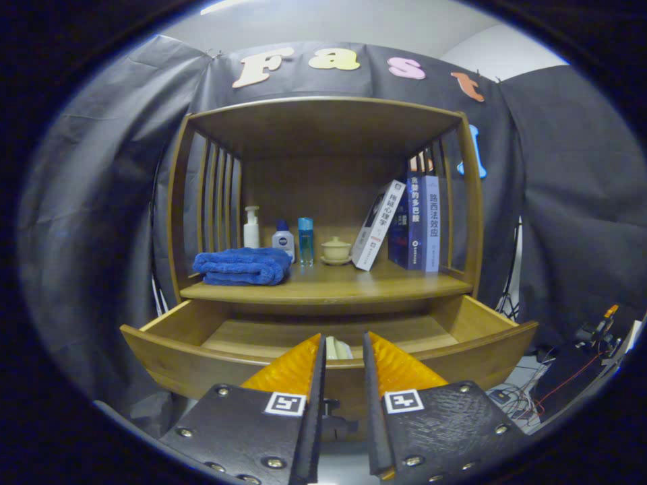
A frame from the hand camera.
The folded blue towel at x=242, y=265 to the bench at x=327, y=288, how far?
16.0 cm
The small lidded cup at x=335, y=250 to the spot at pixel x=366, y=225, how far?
11.4 cm
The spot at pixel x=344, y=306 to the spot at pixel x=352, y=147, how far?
47.7 cm
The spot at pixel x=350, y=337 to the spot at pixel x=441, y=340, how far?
17.6 cm
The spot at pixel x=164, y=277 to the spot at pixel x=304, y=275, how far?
58.3 cm
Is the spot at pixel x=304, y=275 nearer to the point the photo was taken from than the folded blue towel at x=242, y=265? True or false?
false
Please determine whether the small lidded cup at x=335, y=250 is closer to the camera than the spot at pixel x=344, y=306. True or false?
false
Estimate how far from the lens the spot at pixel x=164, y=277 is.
65.3 cm
